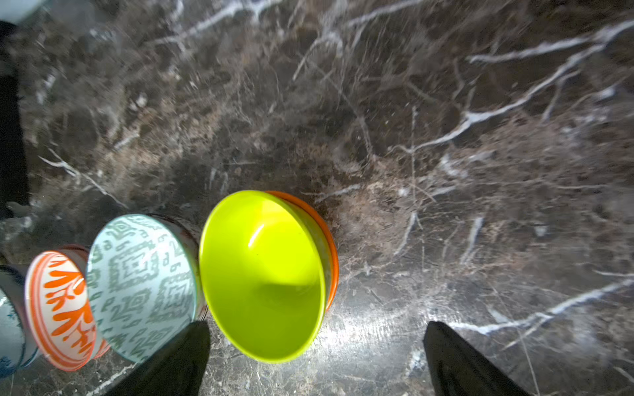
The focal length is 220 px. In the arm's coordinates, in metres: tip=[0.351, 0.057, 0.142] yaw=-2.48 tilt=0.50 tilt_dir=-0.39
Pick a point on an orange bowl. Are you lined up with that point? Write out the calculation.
Orange bowl: at (334, 267)
Going straight down, the gripper lands at: (350, 253)
Gap right in the picture ~ -0.006 m
Gap up in the picture ~ 0.002 m
Picture right, in the arm's axes = (cos(yaw), sin(yaw)) = (cos(-2.48), sin(-2.48)) = (-0.789, -0.614)
Picture up, in the arm's axes = (-sin(yaw), cos(yaw)) = (0.614, -0.789)
Move = gap right * picture right + gap up * picture up = -0.006 * (-0.789, -0.614) + 0.002 * (0.614, -0.789) = (0.006, 0.002) m
New position = tip + move = (0.351, 0.057) + (0.006, 0.002) = (0.357, 0.059) m
Distance to move = sqrt(0.006**2 + 0.002**2) = 0.006 m
Lined up (within 0.02 m)? 0.006 < 0.02, so yes
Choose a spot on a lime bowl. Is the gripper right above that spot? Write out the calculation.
Lime bowl: at (264, 274)
Going straight down, the gripper lands at: (350, 253)
Gap right in the picture ~ -0.078 m
Gap up in the picture ~ -0.017 m
Picture right, in the arm's axes = (cos(yaw), sin(yaw)) = (cos(-2.48), sin(-2.48)) = (-0.789, -0.614)
Picture up, in the arm's axes = (-sin(yaw), cos(yaw)) = (0.614, -0.789)
Move = gap right * picture right + gap up * picture up = -0.078 * (-0.789, -0.614) + (-0.017) * (0.614, -0.789) = (0.051, 0.061) m
New position = tip + move = (0.351, 0.057) + (0.051, 0.061) = (0.402, 0.118) m
Distance to move = sqrt(0.051**2 + 0.061**2) = 0.080 m
Lined up (within 0.02 m)? 0.080 >= 0.02, so no
